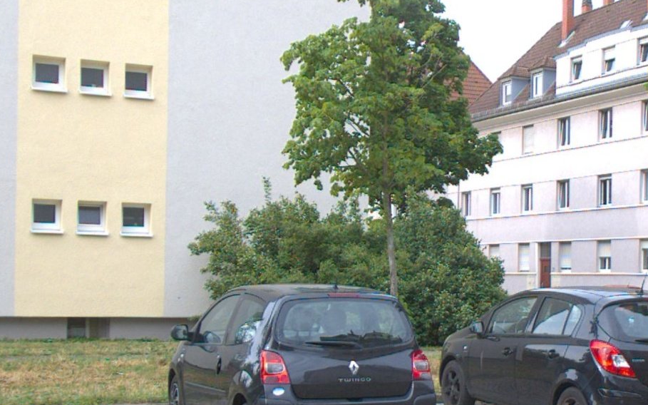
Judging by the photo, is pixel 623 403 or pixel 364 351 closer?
pixel 364 351

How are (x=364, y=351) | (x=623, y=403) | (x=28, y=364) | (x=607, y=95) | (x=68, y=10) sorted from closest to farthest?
(x=364, y=351), (x=623, y=403), (x=28, y=364), (x=68, y=10), (x=607, y=95)

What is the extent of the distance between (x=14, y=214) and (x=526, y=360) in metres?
15.0

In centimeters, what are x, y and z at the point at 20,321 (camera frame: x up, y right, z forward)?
(-232, -616, 2401)

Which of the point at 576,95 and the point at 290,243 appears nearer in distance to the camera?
the point at 290,243

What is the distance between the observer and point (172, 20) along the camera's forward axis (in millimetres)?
25219

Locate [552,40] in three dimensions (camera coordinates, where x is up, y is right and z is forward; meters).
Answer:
(9.01, 13.35, 67.14)

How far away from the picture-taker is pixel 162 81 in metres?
25.1

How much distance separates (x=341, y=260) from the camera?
917 inches

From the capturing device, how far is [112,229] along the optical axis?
80.5 ft

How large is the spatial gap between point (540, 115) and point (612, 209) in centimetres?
809

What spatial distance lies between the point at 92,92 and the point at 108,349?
18.5ft

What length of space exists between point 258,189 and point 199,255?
2.29 meters

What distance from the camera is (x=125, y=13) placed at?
24873 millimetres

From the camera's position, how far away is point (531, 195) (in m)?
61.1

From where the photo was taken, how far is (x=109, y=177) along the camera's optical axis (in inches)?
967

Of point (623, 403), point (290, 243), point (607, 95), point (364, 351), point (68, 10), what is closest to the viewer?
point (364, 351)

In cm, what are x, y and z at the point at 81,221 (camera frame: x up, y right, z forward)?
(-39, -506, 2472)

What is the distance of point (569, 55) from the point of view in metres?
57.9

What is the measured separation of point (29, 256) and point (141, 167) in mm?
2887

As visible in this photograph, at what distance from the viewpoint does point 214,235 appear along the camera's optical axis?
23.8 metres

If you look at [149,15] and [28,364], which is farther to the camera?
[149,15]

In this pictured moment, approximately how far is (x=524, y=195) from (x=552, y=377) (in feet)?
169
